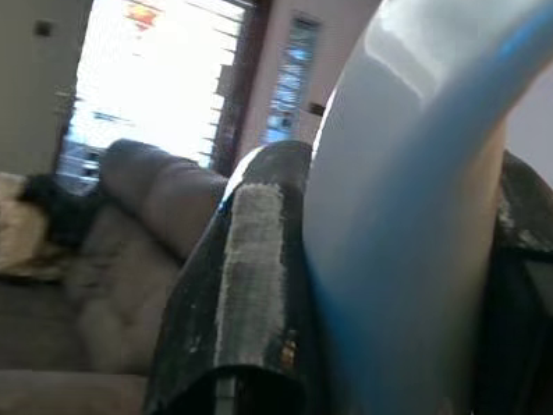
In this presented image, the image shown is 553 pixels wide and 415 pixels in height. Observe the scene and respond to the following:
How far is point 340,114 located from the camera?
60 millimetres

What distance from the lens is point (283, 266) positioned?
0.200 feet

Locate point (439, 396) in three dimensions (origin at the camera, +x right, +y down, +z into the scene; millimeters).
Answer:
(19, 22, 66)

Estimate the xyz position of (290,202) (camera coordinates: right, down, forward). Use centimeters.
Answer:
(0.2, -0.1, 6.7)

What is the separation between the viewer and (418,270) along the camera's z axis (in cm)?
5.8

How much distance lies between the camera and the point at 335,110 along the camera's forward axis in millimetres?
61

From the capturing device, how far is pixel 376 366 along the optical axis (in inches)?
2.50

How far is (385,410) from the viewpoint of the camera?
6.6 centimetres

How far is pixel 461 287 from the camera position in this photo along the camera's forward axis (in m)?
0.060

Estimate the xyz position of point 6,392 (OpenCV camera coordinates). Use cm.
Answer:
(-43.9, 29.9, 96.3)

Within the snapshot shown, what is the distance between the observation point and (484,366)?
0.218 feet

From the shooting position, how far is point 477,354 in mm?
66
